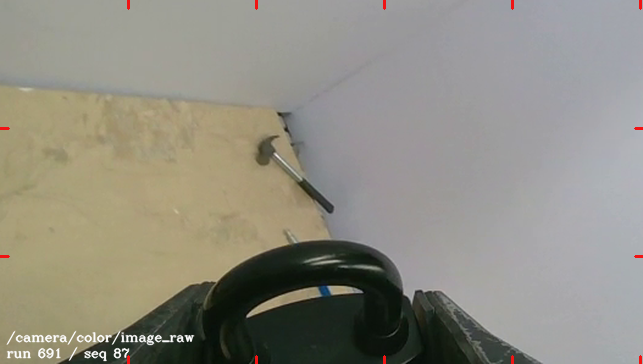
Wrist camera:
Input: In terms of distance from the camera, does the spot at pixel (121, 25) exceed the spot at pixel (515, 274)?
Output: no
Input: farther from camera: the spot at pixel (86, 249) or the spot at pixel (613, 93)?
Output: the spot at pixel (613, 93)
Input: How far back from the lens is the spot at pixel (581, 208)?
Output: around 69.6 cm
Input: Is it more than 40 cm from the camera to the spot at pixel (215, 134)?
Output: yes
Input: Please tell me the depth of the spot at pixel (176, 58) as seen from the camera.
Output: around 58.8 cm
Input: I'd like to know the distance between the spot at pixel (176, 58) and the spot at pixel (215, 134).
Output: around 14.1 cm
